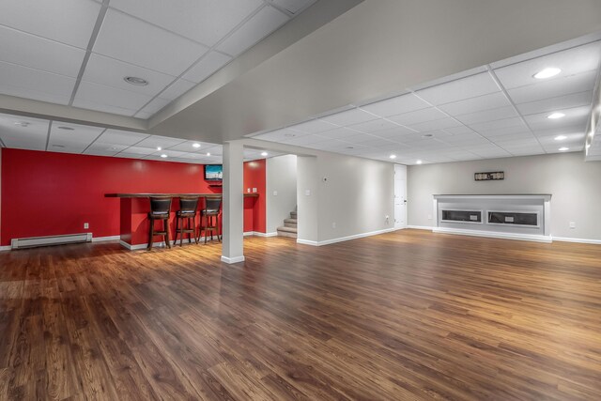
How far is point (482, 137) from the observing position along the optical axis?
5148mm

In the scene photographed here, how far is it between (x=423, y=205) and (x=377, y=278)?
6.56 meters

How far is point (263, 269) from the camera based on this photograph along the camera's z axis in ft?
15.1

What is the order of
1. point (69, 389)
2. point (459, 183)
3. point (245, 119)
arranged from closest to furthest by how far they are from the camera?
point (69, 389) < point (245, 119) < point (459, 183)

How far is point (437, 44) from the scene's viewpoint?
181 centimetres

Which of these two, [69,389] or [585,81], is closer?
[69,389]

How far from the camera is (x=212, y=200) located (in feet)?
22.6

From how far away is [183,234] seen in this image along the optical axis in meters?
6.98

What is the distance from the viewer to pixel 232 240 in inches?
199

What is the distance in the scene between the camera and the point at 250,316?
2.82 metres

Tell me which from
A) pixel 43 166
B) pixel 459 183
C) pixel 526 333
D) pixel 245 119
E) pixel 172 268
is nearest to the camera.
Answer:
pixel 526 333

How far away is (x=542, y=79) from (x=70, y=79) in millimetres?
4415

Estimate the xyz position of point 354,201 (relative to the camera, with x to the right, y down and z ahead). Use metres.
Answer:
(1.48, 0.03, 7.74)

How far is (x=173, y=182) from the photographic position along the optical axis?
8844 mm

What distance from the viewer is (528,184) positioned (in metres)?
7.68

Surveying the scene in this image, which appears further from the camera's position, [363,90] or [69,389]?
[363,90]

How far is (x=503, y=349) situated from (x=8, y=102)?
530 cm

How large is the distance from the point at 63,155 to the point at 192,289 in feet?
20.0

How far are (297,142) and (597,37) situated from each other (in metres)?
4.23

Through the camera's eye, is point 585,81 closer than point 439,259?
Yes

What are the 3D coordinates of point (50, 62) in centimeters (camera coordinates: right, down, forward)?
(-209, -115, 237)

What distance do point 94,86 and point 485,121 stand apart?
192 inches

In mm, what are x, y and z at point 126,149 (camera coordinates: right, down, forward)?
(-4041, -1176, 6574)
